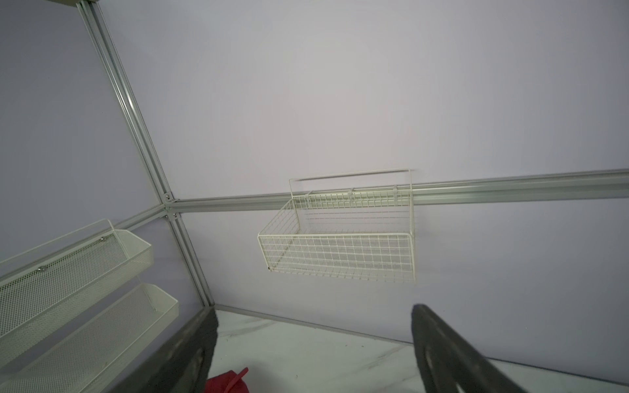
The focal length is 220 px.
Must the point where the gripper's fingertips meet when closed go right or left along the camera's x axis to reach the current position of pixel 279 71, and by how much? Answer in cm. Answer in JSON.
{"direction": "left", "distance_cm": 6.3}

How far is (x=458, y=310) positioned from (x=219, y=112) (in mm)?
710

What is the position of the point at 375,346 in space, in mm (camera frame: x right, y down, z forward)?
(169, 374, 570)

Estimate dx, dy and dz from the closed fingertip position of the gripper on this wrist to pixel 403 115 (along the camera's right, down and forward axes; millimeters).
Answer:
(167, -178, 300)

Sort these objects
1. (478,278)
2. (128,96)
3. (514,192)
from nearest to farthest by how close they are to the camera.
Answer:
(514,192), (478,278), (128,96)

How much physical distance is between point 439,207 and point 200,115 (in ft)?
1.967

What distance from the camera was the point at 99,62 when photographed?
0.598 metres

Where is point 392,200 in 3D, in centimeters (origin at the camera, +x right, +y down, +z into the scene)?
(16.5, 1.7, 44.2)

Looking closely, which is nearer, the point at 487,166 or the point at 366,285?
the point at 487,166

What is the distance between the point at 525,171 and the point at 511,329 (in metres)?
0.328

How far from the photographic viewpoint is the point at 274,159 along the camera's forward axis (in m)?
0.530

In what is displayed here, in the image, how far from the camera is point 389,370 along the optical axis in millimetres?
513

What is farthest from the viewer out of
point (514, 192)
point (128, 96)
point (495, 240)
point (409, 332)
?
point (128, 96)

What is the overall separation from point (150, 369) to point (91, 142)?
2.479 feet

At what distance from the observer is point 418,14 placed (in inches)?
13.42

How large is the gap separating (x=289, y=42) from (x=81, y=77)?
56.7 centimetres

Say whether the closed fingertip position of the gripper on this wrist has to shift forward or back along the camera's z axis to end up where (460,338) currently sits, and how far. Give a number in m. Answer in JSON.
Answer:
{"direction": "back", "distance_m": 0.023}

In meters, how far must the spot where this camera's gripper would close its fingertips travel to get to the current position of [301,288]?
0.603

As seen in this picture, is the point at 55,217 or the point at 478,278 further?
the point at 55,217

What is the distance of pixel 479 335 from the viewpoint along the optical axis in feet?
1.627

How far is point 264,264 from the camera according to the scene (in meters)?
0.684

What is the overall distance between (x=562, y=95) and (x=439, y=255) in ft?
1.023

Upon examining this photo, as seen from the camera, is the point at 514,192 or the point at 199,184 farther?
the point at 199,184

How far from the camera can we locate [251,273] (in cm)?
72.0

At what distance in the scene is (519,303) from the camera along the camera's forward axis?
44.3cm

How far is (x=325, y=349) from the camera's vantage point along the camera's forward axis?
590mm

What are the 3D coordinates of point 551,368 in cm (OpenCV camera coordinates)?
(50.4, 34.6, 46.0)
